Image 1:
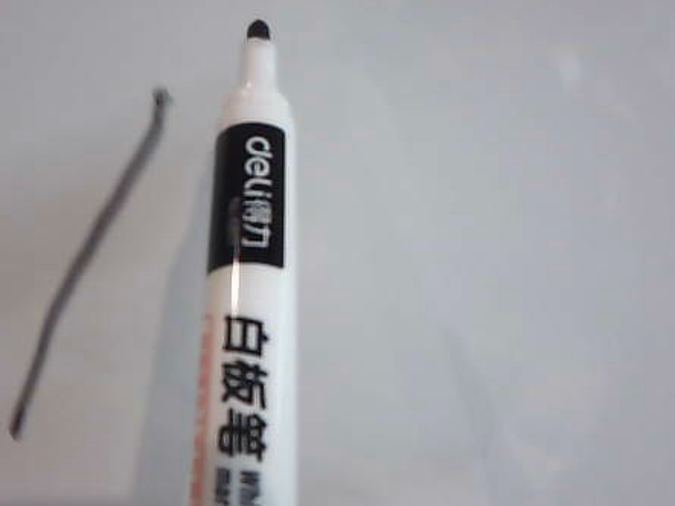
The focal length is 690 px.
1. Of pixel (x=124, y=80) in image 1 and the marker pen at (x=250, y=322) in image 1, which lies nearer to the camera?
I'd say the marker pen at (x=250, y=322) in image 1.
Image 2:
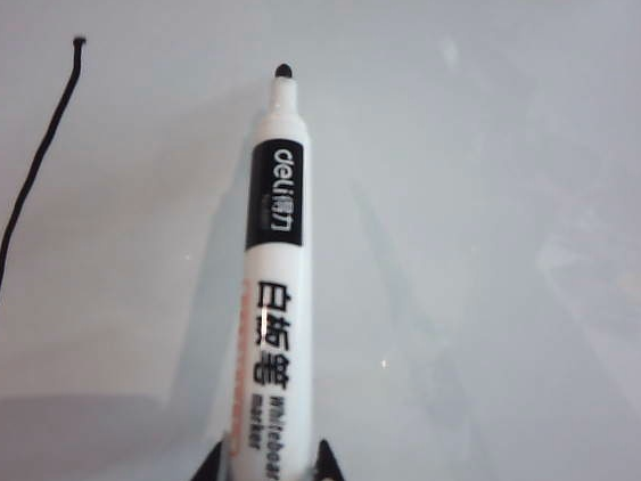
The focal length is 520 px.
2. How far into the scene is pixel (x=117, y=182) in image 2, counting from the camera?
It's roughly 7.0 in from the lens.
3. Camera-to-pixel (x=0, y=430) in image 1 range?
Its depth is about 9.0 in.
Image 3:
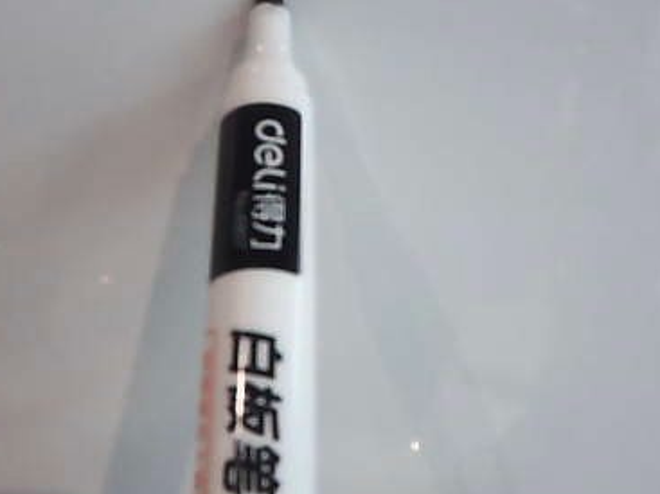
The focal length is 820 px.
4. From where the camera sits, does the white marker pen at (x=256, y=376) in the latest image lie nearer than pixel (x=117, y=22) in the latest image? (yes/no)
Yes
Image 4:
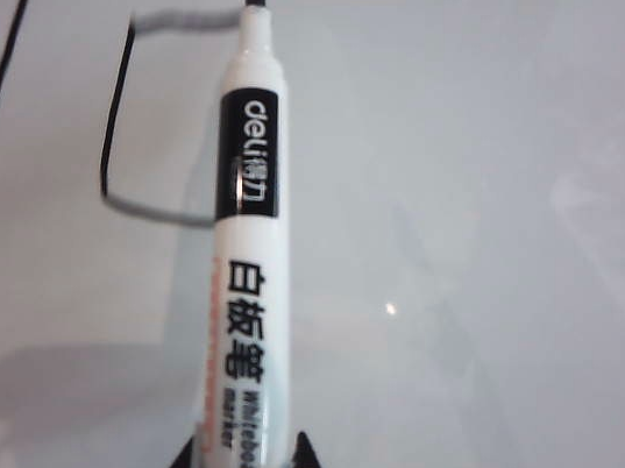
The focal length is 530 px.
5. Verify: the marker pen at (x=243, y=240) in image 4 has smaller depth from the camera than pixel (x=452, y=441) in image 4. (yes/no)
Yes
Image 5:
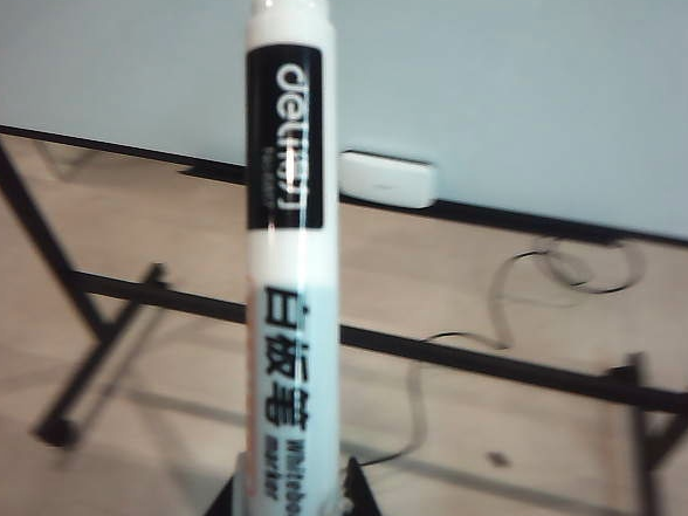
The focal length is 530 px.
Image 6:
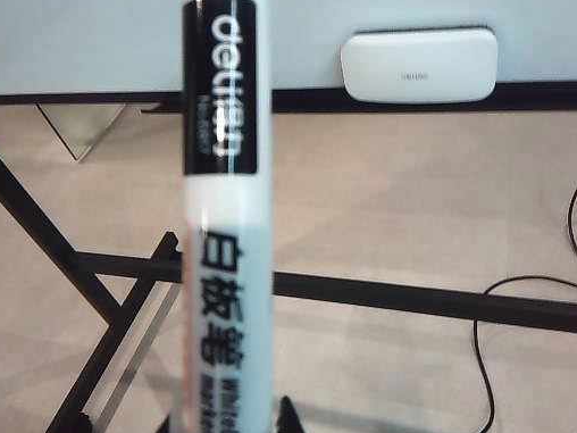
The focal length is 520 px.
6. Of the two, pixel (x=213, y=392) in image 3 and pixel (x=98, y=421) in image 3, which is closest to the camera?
It looks like pixel (x=213, y=392) in image 3 is nearer.
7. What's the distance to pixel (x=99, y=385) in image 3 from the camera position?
6.6 in or so.
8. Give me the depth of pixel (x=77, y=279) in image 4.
Depth: 7.8 in.
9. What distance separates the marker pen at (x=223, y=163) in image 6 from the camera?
3.1 in from the camera.
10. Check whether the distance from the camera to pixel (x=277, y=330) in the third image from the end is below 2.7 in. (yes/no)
No
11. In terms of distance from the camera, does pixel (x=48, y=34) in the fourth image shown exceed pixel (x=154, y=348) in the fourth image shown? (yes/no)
No
